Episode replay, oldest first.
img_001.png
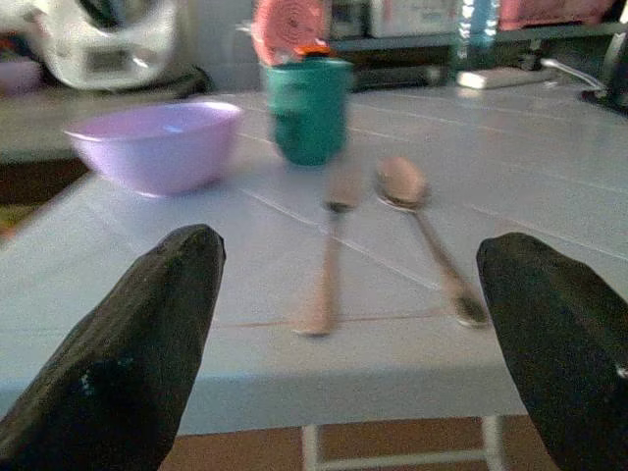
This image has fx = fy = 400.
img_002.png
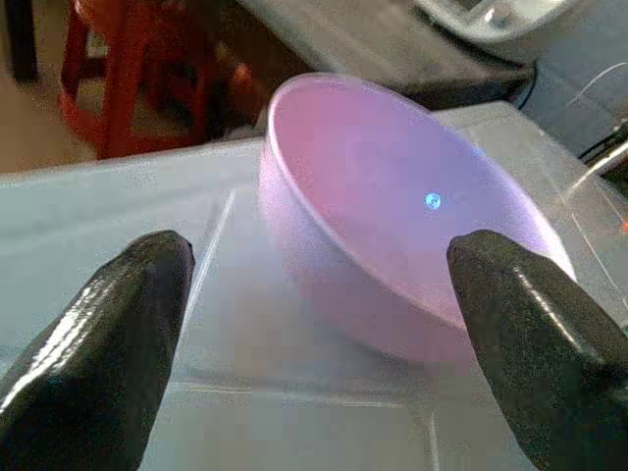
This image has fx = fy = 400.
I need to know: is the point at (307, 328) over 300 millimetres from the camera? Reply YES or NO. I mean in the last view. NO
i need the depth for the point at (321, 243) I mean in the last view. approximately 116 millimetres
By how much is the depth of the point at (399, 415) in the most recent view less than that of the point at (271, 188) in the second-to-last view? 198 millimetres
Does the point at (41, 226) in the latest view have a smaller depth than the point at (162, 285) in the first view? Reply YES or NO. NO
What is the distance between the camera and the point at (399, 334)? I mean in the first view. approximately 183 millimetres
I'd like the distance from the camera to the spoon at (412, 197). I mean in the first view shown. approximately 294 millimetres
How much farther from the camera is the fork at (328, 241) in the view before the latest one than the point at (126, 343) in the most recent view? 197 millimetres
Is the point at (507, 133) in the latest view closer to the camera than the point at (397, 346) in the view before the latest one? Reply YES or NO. NO
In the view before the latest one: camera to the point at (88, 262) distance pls approximately 258 millimetres
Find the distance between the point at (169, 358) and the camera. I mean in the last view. approximately 77 millimetres
